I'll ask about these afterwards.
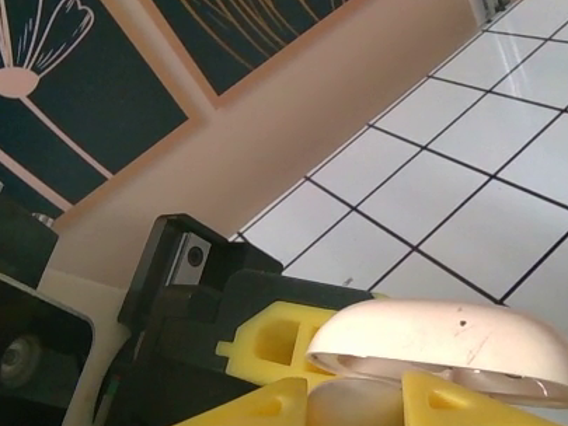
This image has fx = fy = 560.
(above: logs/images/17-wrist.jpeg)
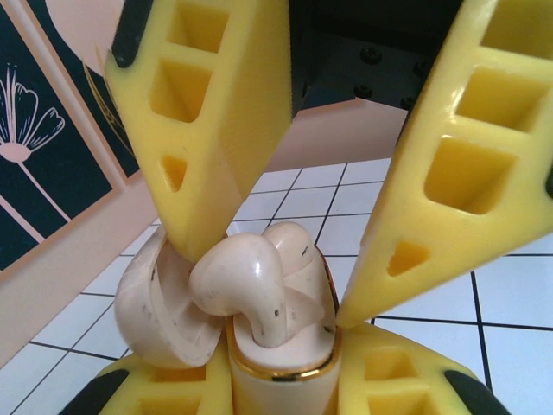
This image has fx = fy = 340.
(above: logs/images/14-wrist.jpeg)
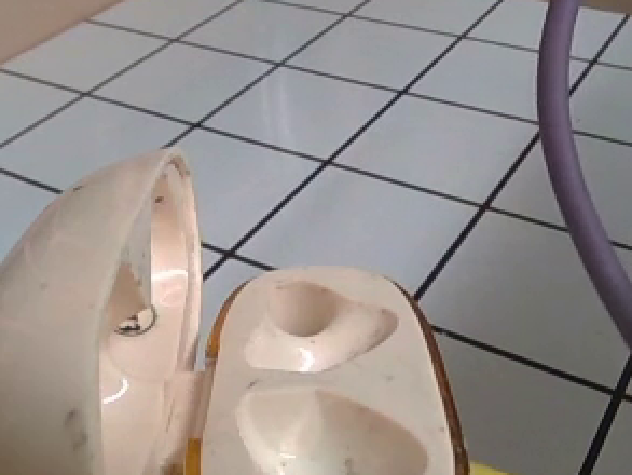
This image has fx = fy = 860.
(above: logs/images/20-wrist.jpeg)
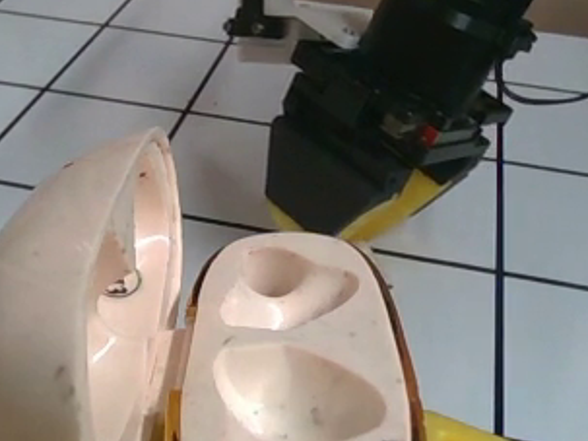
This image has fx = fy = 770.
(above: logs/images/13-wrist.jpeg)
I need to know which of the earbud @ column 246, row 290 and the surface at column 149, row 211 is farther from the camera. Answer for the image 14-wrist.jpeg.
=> surface at column 149, row 211
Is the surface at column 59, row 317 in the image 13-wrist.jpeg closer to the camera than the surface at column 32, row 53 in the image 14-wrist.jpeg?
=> yes
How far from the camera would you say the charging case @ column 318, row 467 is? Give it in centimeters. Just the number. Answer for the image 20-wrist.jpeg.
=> 7.4
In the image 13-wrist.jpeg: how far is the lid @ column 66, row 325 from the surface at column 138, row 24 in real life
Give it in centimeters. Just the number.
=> 56.1
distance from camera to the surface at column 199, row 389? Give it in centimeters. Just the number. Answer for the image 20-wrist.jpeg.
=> 8.2
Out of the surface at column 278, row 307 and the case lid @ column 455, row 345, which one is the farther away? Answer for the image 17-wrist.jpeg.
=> surface at column 278, row 307
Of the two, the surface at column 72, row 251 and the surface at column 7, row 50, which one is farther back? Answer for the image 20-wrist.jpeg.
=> surface at column 7, row 50
